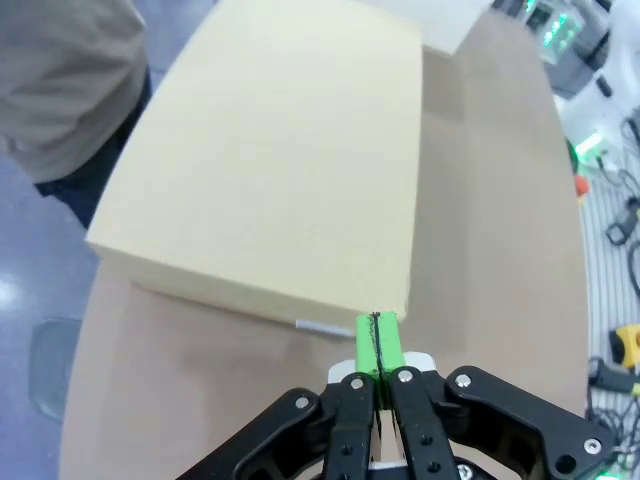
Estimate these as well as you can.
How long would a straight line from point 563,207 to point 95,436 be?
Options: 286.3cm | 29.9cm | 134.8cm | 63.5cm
63.5cm
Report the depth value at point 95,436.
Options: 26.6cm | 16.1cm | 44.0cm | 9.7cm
26.6cm
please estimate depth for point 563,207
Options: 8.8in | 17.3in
17.3in
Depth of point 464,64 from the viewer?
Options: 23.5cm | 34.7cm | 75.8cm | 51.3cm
51.3cm
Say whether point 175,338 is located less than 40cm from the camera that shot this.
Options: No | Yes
Yes
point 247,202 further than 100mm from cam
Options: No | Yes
Yes
